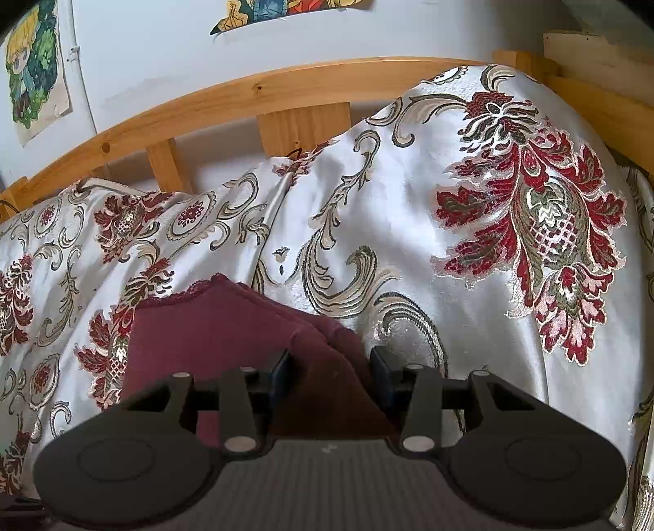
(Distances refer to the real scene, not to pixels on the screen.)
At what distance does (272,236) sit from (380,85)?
0.732 ft

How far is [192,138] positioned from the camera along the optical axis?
367 millimetres

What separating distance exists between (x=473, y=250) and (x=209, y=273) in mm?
209

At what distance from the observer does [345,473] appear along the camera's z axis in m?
0.05

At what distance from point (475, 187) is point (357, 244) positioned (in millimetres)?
87

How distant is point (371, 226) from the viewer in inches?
7.94

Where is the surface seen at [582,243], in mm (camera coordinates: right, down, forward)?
(153, -25, 136)

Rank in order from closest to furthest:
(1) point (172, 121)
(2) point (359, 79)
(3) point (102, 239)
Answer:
(2) point (359, 79)
(1) point (172, 121)
(3) point (102, 239)

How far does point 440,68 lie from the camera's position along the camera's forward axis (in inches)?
10.61

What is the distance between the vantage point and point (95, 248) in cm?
36.3

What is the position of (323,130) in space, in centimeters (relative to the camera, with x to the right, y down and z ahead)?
(-0.9, -18.9, 33.8)

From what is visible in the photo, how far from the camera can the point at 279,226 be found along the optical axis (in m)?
0.25

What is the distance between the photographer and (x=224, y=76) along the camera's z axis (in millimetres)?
346

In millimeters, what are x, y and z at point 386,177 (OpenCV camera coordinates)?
(42, -80, 215)

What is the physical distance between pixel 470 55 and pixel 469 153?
0.28 meters

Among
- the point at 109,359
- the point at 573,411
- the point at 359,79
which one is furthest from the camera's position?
the point at 359,79

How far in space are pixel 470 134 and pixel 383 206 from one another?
0.08m

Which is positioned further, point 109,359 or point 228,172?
point 228,172

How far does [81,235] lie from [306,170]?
38.7 centimetres

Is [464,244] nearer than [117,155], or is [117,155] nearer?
[464,244]

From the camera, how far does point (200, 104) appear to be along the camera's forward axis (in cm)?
31.8

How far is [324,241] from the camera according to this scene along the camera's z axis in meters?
0.23

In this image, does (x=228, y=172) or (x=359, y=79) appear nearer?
(x=359, y=79)
